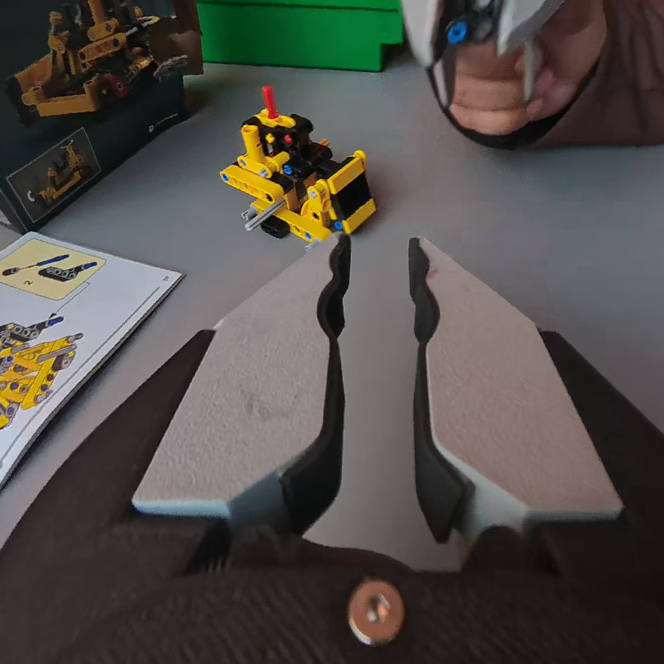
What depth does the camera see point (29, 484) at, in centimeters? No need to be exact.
About 20 centimeters from the camera.
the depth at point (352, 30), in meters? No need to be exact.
The camera is 0.34 meters from point (352, 30).
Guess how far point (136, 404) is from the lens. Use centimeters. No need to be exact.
It's roughly 8 centimeters from the lens.
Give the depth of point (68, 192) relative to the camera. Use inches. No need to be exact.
The depth is 11 inches.
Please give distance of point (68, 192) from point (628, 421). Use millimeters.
I'd say 313 millimeters.
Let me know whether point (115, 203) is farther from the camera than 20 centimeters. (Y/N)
Y
